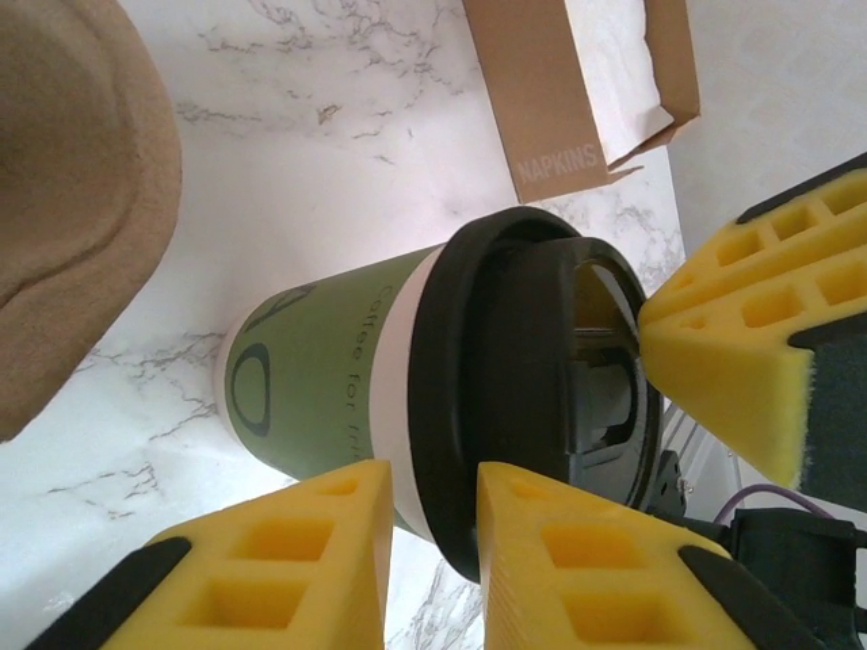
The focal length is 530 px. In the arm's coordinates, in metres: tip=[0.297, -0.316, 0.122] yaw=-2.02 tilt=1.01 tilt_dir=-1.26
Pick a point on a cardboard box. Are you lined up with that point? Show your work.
Cardboard box: pixel (524, 41)
Spot straight below the gripper: (437, 487)
Error right in the image: about 0.150 m
Error up in the image: about 0.195 m
Image right, in the arm's axes = (cos(yaw), sin(yaw)) = (cos(-2.02), sin(-2.02)) = (-0.434, -0.901)
Image up, in the arm's axes = (-sin(yaw), cos(yaw)) = (0.901, -0.434)
Move = error right * image right + error up * image up = 0.150 * (-0.434, -0.901) + 0.195 * (0.901, -0.434) = (0.111, -0.220) m
New position = tip + move = (0.297, -0.316) + (0.111, -0.220) = (0.408, -0.536) m
Distance to move = sqrt(0.111^2 + (-0.220)^2) = 0.246 m
Lined up (within 0.02 m)? 0.246 >= 0.02, so no
